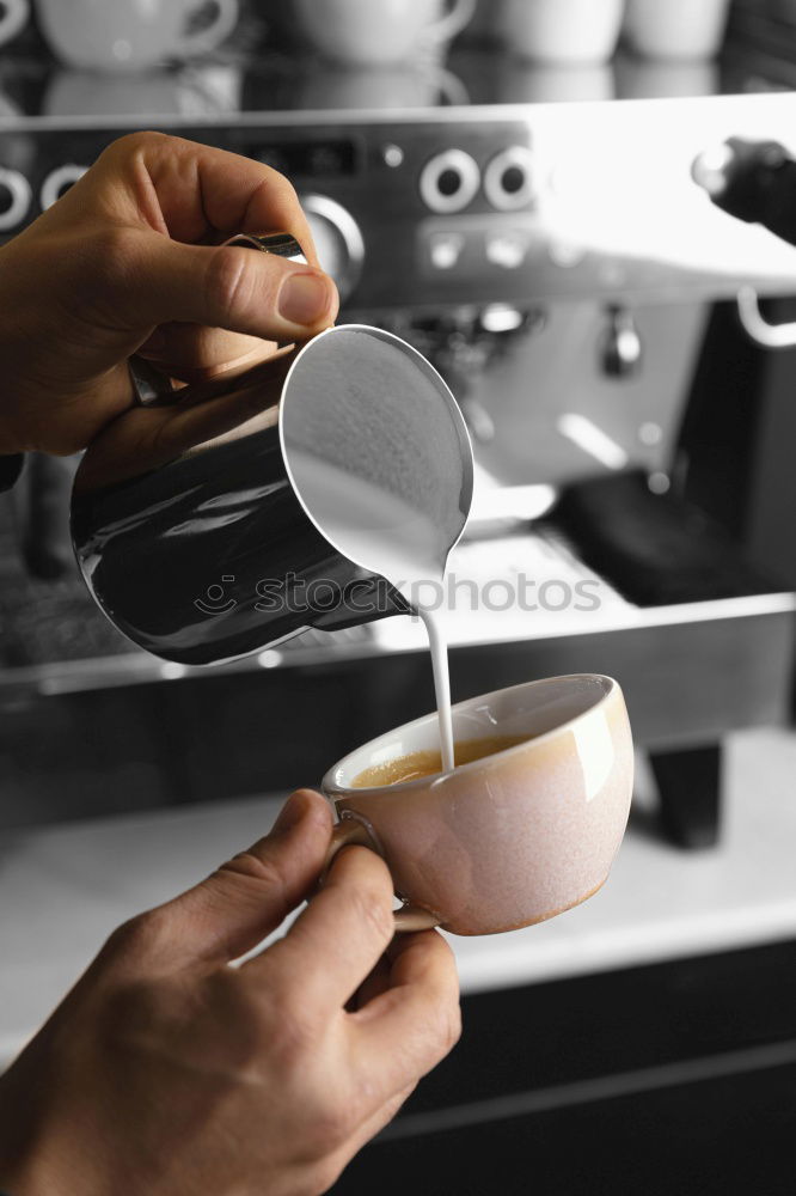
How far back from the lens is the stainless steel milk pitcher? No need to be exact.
56 centimeters
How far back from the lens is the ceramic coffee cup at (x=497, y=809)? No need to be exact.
58 centimeters
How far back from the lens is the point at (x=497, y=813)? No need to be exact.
58 centimeters
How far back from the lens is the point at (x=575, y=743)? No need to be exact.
58 centimeters
